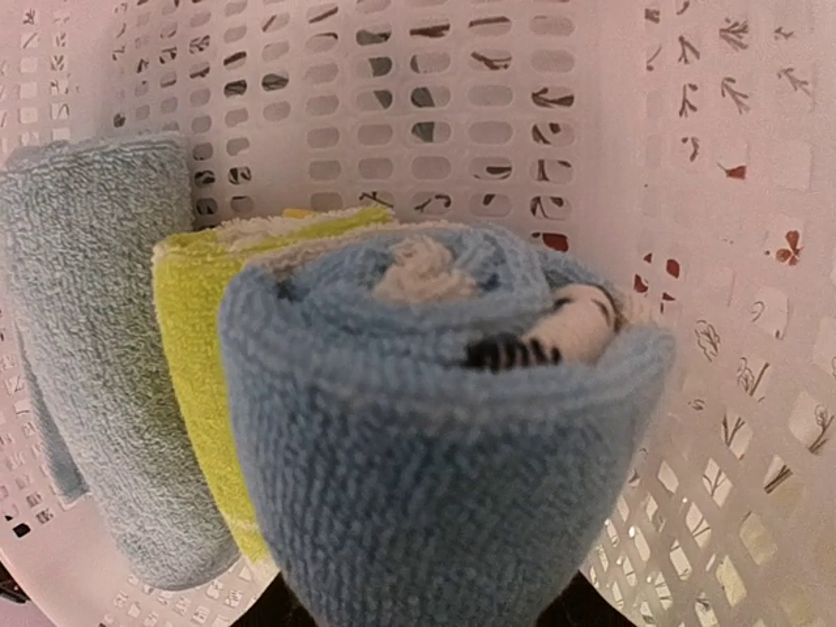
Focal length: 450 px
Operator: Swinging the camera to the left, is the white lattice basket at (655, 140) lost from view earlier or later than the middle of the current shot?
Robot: earlier
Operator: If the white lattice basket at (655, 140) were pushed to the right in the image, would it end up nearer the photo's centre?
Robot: no
